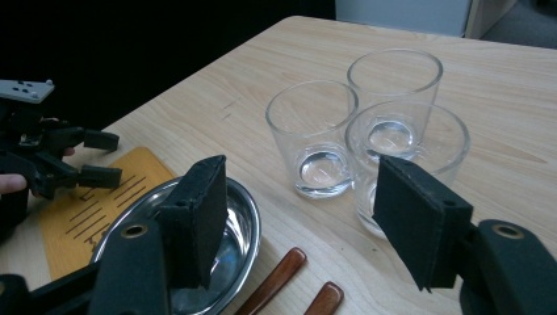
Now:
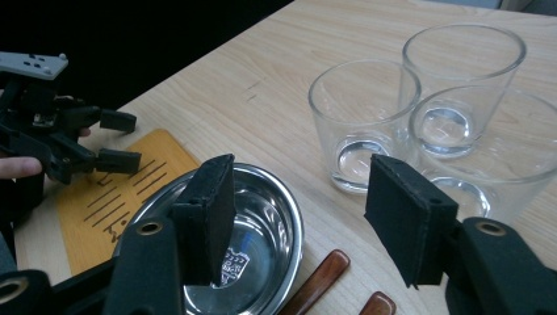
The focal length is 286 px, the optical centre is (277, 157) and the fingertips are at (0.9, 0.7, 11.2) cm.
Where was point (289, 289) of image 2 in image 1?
[244, 283]
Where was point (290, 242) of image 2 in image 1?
[249, 242]
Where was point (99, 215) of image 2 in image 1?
[80, 228]
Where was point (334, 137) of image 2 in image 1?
[294, 149]
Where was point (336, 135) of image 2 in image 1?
[298, 148]
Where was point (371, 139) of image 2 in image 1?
[328, 150]
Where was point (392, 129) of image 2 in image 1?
[344, 140]
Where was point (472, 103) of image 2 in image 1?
[412, 115]
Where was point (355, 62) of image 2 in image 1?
[306, 83]
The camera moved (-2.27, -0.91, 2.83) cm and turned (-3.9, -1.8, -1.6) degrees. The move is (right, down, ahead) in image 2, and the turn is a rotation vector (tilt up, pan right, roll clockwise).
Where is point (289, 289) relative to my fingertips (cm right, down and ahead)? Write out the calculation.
Same point in image 1: (244, 283)
Lens distortion: small
Without the rotation = (244, 283) rotated by (3.9, 1.8, 1.6) degrees = (251, 259)
Disparity in x = 251 - 289 = -38 px
Pixels from centre = 251 - 277 = -26 px
Depth = (focal length × move right - pixels from centre × move ahead) / disparity = (286 × (-2.27) - (-26) × 2.83) / (-38) = (-649.22 - (-73.58)) / (-38) = -575.64 / (-38) = 15.1 cm
Right of the camera = (x - centre x) × depth / focal length = (289 - 277) × 15.1 / 286 = 0.6 cm
Down from the camera = (y - centre y) × depth / focal length = (289 - 157) × 15.1 / 286 = 7.0 cm
Offset = (right, down, depth) - fingertips = (0.6, 7.0, 15.1) - (0.9, 0.7, 11.2) = (-0.3, 6.3, 3.9) cm
Between the fingers? no
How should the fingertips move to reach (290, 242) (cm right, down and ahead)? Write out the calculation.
Same point in image 1: (249, 242)
Lens distortion: small
Without the rotation = (249, 242) rotated by (3.9, 1.8, 1.6) degrees = (256, 220)
Disparity in x = 256 - 290 = -34 px
Pixels from centre = 256 - 277 = -21 px
Depth = (focal length × move right - pixels from centre × move ahead) / disparity = (286 × (-2.27) - (-21) × 2.83) / (-34) = (-649.22 - (-59.43)) / (-34) = -589.79 / (-34) = 17.3 cm
Right of the camera = (x - centre x) × depth / focal length = (290 - 277) × 17.3 / 286 = 0.8 cm
Down from the camera = (y - centre y) × depth / focal length = (242 - 157) × 17.3 / 286 = 5.1 cm
Offset = (right, down, depth) - fingertips = (0.8, 5.1, 17.3) - (0.9, 0.7, 11.2) = (-0.1, 4.4, 6.1) cm
Between the fingers? no
